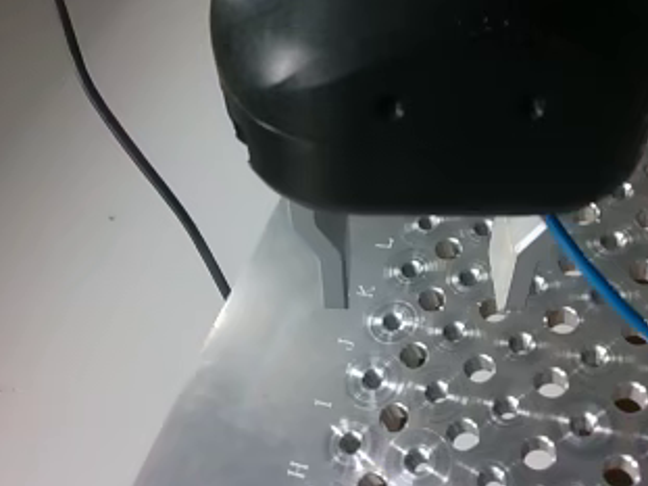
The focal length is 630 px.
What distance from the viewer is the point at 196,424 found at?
199 millimetres

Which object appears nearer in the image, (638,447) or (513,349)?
(638,447)

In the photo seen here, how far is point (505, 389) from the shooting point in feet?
0.569

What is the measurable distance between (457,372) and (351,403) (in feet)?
0.107

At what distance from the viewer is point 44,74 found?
5.010 ft

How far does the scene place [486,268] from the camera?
19.9cm

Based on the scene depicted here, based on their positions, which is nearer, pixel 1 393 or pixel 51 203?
pixel 1 393

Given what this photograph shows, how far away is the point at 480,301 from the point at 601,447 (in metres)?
0.054

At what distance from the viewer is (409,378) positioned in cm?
18.5

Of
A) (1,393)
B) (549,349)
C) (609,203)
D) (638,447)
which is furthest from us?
(1,393)

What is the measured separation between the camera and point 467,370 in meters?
0.181

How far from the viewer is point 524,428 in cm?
16.6

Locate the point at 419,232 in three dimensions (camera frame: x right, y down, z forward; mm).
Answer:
(33, -4, 216)

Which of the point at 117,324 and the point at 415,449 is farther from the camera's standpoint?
the point at 117,324

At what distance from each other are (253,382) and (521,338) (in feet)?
0.277

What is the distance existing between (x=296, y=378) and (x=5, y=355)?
99.9cm

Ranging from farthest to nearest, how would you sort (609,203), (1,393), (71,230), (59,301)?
(71,230), (59,301), (1,393), (609,203)

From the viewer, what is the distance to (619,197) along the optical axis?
0.657 ft

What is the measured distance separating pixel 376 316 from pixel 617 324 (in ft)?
0.238

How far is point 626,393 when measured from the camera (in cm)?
16.3

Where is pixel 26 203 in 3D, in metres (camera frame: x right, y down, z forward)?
(-0.565, -0.074, 1.267)

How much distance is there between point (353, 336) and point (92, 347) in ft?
2.926

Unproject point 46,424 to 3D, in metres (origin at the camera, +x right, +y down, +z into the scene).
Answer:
(-0.398, 0.262, 0.946)
